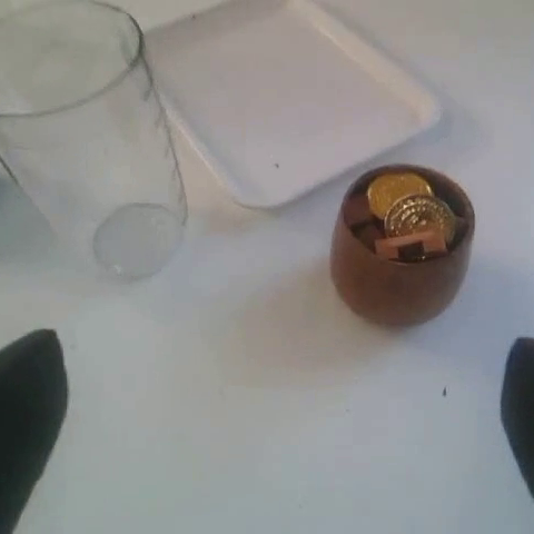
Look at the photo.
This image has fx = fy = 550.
- How far ahead of the fingertips, along the gripper's axis, is the white tray at [282, 100]? Tell me briefly.
- About 13.9 inches along the axis.
- How far ahead of the fingertips, along the gripper's axis, is the brown wooden cup at [404, 248]? Tell me briefly.
- About 5.7 inches along the axis.
- distance left right from fingers to the brown wooden cup at [404, 248]? Tell me briefly.
- It comes to 2.4 inches to the right.
- If I want the jaws centered on the white tray at [282, 100] vertically in the wrist view, how far up or down do I go? Tell me briefly.
- Roughly 1.1 inches up.
